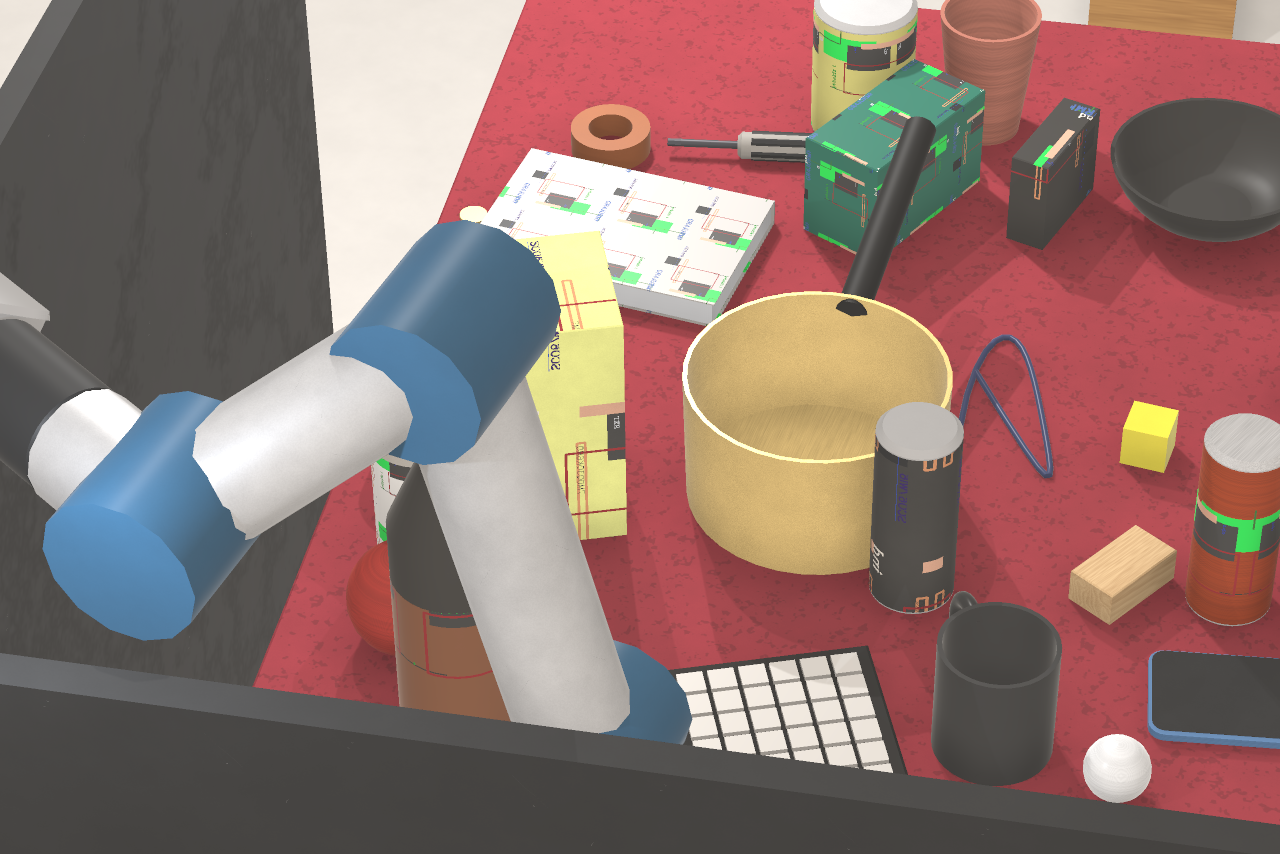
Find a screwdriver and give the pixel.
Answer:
(757, 145)

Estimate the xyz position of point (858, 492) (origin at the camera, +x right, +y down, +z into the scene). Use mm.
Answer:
(135, 40, 2166)

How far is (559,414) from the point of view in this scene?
7.104 ft

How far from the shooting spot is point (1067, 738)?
82.58 inches

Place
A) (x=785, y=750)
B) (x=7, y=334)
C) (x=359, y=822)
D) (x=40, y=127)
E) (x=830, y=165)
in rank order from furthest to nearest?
(x=830, y=165) → (x=40, y=127) → (x=785, y=750) → (x=7, y=334) → (x=359, y=822)

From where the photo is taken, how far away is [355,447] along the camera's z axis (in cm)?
171.2

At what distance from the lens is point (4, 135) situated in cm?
216.4

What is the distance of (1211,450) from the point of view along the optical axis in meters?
2.10

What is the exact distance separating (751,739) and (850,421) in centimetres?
31.4

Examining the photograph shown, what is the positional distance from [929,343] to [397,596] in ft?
1.44

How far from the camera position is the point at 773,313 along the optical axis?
89.66 inches

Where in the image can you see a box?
(1052, 173)

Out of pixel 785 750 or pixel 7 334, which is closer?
pixel 7 334

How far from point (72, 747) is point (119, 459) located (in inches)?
5.53

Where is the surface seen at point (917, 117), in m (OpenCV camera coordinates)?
(0.187, -0.209, 2.369)

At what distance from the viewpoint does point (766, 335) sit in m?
2.29

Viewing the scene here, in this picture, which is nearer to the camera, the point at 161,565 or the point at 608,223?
the point at 161,565

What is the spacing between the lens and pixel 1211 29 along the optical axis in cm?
392.4

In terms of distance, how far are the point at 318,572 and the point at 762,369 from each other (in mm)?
323
